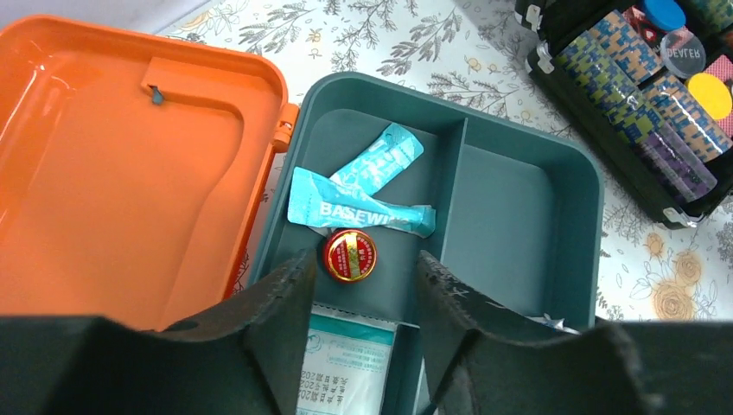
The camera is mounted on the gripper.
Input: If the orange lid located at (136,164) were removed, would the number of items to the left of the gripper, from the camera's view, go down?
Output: yes
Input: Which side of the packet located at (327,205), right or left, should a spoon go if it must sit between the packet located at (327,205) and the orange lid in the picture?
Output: left
